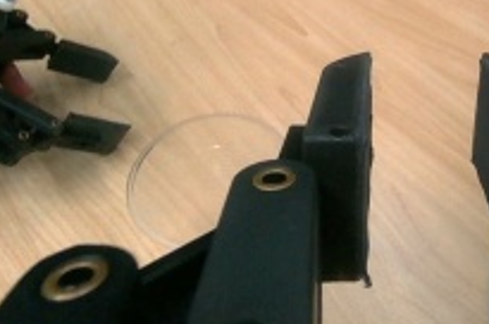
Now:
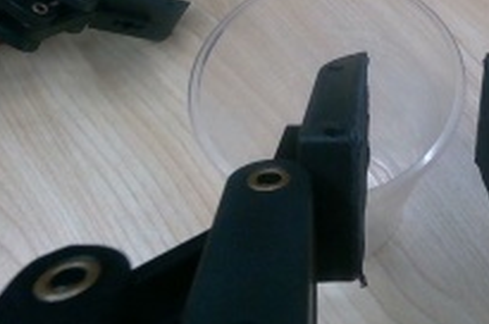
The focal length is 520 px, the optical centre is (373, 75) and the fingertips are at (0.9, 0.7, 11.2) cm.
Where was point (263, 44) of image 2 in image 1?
[186, 155]
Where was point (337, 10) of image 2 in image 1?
[243, 128]
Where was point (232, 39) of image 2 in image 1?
[163, 152]
